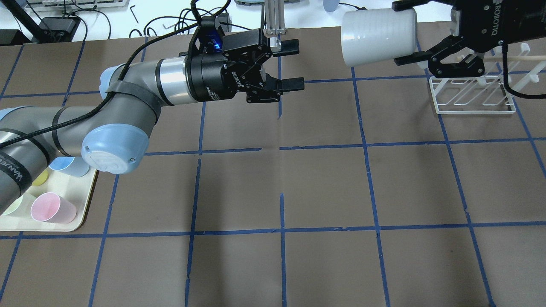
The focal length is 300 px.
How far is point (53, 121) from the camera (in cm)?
40.9
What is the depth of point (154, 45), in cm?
109.0
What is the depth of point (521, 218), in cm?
76.8
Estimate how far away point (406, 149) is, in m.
0.861
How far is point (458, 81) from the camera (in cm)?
94.1
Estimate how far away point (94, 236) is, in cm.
80.4
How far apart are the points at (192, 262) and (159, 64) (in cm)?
51.8
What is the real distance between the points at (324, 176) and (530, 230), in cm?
52.8
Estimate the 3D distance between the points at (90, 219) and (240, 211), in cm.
42.1
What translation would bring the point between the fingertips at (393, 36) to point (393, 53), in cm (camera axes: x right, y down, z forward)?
-0.2, 2.4, -0.4
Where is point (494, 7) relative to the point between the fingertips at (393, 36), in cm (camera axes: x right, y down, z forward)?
9.8, -1.7, -4.1
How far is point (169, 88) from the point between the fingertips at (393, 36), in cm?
32.8
